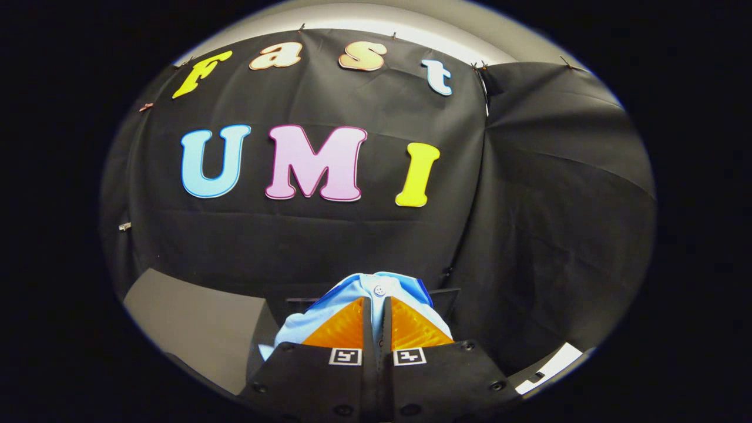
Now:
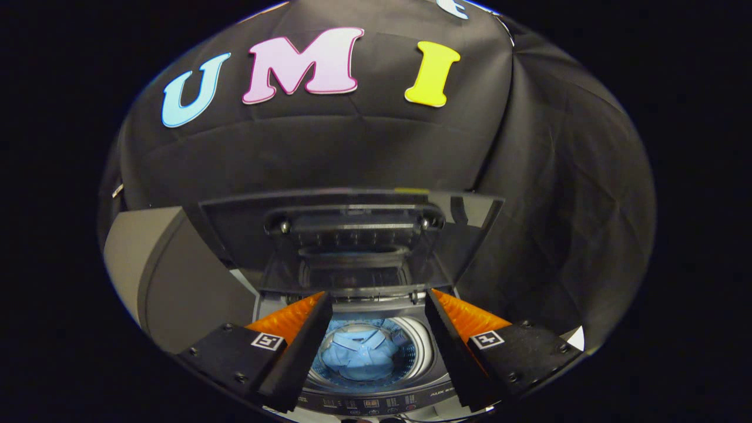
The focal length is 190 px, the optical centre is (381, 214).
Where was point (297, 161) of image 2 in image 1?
[310, 253]
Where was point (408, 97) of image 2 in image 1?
[398, 202]
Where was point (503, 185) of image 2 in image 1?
[474, 261]
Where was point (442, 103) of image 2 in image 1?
[423, 203]
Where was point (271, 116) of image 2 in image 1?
[291, 214]
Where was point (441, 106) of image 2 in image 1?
[423, 205]
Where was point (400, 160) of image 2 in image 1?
[392, 252]
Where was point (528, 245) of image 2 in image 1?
[502, 304]
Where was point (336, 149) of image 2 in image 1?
[341, 246]
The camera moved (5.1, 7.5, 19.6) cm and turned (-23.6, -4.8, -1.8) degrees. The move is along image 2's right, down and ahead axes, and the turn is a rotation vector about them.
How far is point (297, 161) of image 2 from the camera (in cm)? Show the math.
Same point in image 1: (310, 253)
Lens distortion: too large to triangulate
Depth by eye ≈ 58.4 cm
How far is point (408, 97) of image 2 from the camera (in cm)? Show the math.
Same point in image 1: (398, 202)
Lens distortion: too large to triangulate
Depth by eye ≈ 50.1 cm
